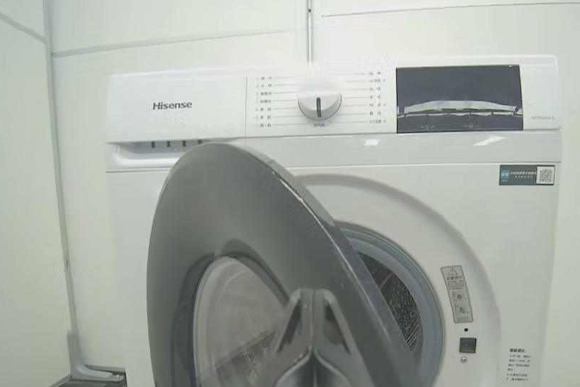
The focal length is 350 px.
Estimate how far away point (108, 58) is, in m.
0.951
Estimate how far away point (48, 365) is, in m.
0.926
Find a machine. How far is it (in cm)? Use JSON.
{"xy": [413, 140], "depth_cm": 38.1}
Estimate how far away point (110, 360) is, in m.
1.079
